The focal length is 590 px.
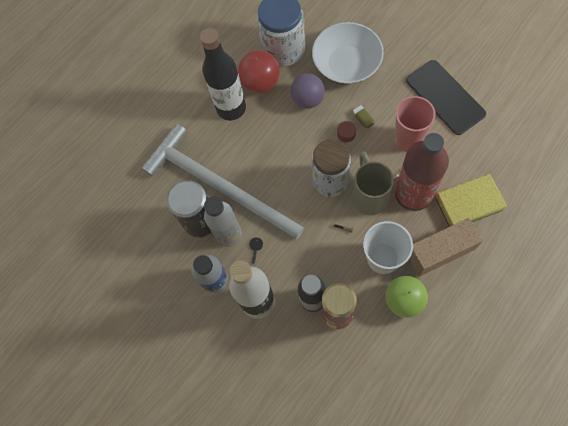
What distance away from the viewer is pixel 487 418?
945 mm

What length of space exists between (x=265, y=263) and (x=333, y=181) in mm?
192

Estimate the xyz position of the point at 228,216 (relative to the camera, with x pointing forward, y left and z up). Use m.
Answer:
(0.964, 0.091, -0.007)

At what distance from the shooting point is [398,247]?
102.6cm

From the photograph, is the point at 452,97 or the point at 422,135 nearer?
the point at 422,135

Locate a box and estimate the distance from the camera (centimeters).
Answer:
(445,247), 98.7 centimeters

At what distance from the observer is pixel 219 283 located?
100.9 cm

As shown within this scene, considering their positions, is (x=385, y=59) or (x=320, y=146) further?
(x=385, y=59)

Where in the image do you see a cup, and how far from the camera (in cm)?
[387,247], 104.7 cm

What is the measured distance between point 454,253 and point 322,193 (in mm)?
259

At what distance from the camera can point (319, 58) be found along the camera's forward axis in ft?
3.83

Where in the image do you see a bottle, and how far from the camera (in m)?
[422,173], 0.923 m

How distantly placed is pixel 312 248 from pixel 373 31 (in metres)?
0.45

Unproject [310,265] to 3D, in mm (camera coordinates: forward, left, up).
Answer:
(1050, -47, -95)

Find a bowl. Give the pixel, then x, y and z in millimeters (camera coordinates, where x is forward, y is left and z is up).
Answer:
(348, 52), at (1186, -131, 325)

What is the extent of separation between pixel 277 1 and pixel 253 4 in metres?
0.17

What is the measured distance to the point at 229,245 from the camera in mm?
1064

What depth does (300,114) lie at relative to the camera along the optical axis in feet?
3.78

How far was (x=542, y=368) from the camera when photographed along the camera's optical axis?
0.96m

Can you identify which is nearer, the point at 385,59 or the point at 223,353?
the point at 223,353

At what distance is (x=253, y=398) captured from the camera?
98.1 cm
